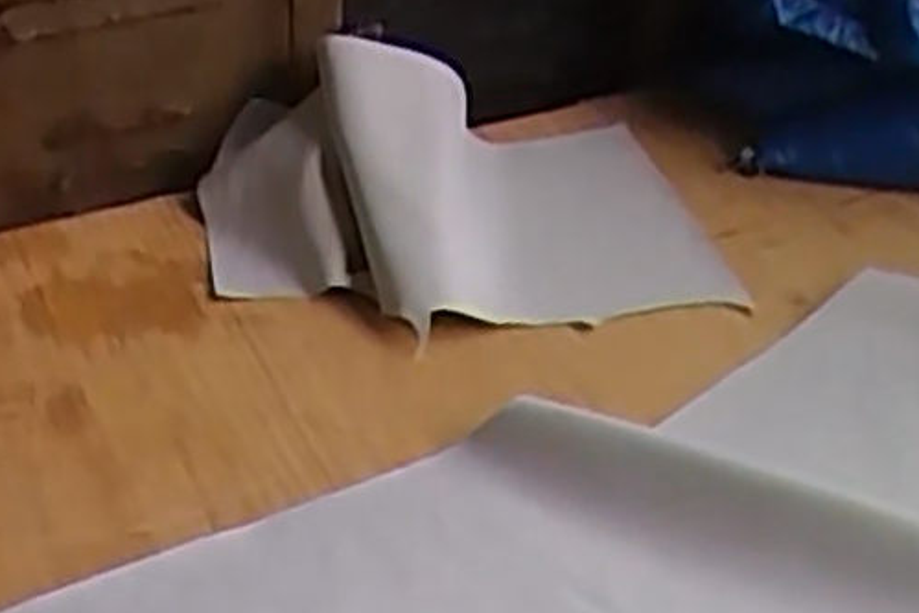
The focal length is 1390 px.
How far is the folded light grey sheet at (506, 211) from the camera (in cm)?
92.7
